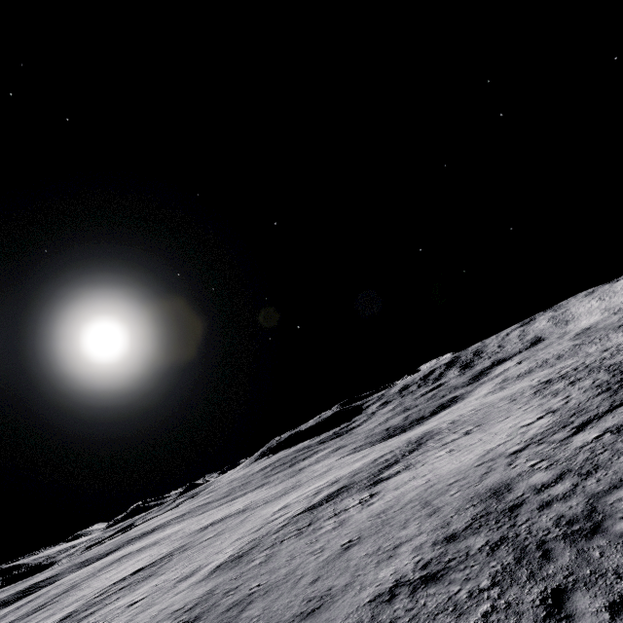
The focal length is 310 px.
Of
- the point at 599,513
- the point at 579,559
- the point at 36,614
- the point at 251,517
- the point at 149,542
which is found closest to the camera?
the point at 579,559

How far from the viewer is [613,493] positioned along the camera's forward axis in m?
8.45

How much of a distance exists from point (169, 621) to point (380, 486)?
12.5 m

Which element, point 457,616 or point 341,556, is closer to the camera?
point 457,616

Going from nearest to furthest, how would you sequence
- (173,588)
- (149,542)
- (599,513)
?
(599,513), (173,588), (149,542)

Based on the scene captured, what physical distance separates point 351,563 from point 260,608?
12.1 ft

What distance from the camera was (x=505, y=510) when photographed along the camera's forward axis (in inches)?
397

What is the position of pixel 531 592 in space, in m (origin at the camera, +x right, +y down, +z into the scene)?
(4.68, 5.99, 6.64)

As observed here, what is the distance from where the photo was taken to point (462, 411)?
3912 cm

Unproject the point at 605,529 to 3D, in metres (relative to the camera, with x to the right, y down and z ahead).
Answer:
(6.93, 5.12, 7.33)

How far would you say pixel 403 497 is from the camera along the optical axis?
51.1ft

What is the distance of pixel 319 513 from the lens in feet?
66.0

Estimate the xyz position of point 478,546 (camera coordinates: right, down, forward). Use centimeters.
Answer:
(478, 673, 891)

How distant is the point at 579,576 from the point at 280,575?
11.2 meters

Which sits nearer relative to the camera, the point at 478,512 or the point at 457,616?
the point at 457,616

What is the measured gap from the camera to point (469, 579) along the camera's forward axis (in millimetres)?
7816

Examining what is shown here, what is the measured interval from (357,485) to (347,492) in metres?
1.00

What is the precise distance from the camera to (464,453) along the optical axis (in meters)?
18.2

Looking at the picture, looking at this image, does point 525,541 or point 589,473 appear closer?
point 525,541

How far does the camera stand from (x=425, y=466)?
19219 mm

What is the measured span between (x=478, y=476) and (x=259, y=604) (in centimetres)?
1026

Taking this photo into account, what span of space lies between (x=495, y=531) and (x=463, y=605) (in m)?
2.92

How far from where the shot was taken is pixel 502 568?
7645 mm
